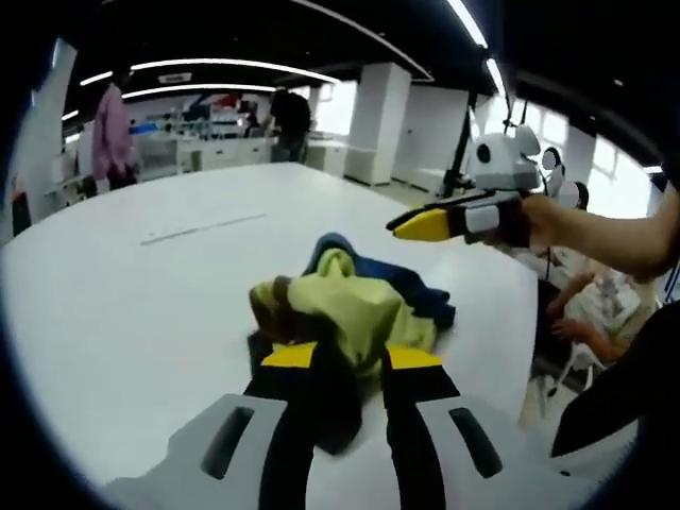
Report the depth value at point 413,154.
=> Around 4668 mm
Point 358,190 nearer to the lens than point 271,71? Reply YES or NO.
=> YES
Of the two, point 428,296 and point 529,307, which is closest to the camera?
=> Point 428,296
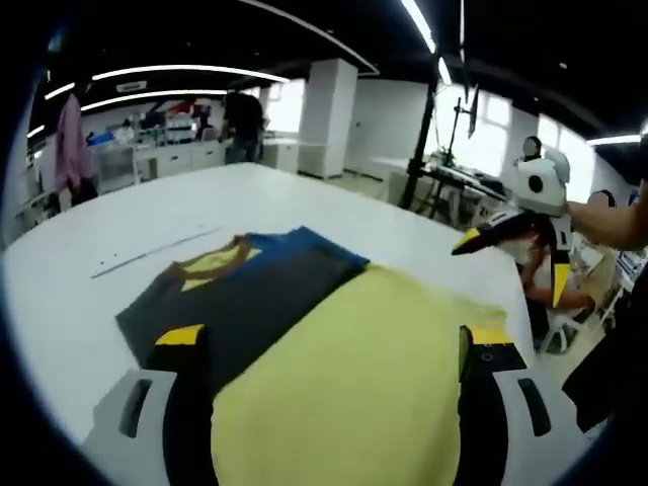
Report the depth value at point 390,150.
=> Around 4206 mm
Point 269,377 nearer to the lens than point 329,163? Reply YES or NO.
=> YES
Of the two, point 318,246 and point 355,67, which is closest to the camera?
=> Point 318,246
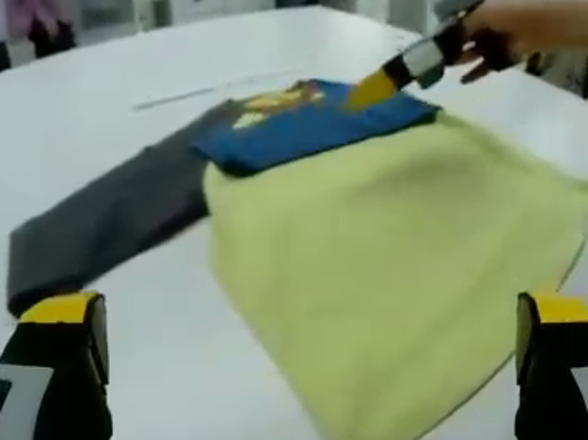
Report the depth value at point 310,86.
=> Around 489 mm
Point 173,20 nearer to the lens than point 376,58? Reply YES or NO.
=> NO
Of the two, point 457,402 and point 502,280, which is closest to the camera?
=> Point 457,402
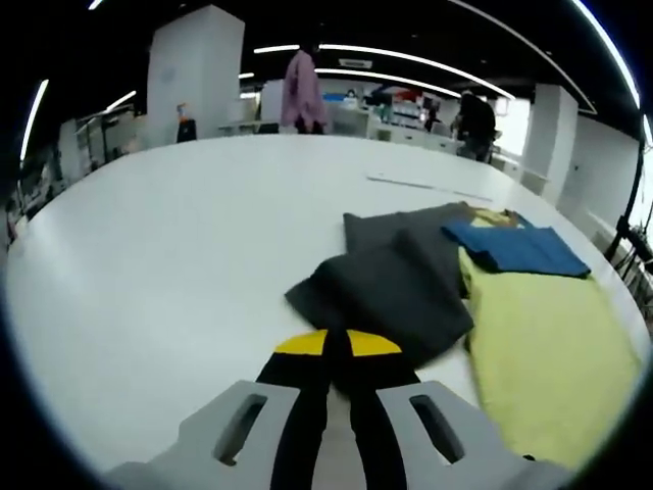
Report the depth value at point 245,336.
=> Around 113 mm
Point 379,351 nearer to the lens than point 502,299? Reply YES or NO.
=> YES
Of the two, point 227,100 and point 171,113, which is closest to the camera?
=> Point 171,113
